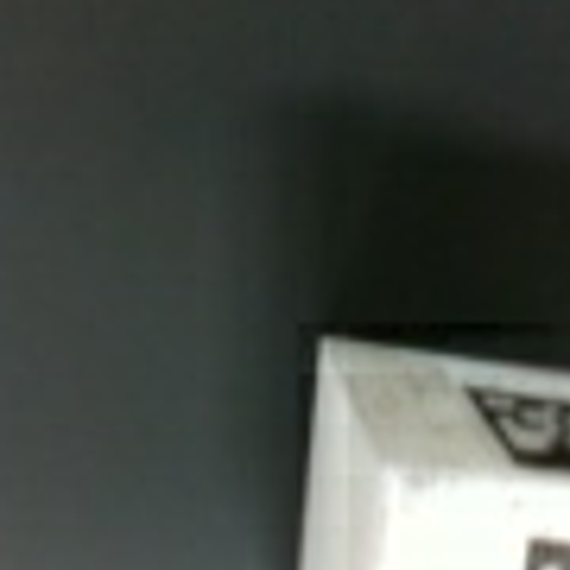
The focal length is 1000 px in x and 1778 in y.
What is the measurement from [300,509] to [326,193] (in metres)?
0.028

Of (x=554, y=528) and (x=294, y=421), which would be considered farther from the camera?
(x=294, y=421)

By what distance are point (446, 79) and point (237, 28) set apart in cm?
3.2

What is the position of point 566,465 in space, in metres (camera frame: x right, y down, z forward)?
(0.038, 0.014, 0.132)

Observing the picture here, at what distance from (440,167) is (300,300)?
2.4 cm

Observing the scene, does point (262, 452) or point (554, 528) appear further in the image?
point (262, 452)

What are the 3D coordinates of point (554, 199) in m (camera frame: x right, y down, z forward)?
(0.042, -0.007, 0.154)

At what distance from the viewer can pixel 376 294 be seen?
0.150 metres

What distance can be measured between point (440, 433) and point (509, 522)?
11 millimetres

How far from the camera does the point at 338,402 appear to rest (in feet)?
0.455

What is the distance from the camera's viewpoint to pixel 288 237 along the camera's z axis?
145 millimetres

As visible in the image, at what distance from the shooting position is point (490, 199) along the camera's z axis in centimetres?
15.2

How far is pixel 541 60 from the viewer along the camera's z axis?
15.0cm

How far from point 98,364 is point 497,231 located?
0.061 m

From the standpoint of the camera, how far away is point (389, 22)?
14.4 centimetres

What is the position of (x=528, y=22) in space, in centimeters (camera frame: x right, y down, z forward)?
(3.6, -2.2, 14.9)

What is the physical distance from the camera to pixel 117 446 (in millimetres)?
144

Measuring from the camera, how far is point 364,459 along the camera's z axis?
0.128 m

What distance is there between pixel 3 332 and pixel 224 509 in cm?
3.5

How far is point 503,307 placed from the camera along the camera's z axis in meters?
0.155
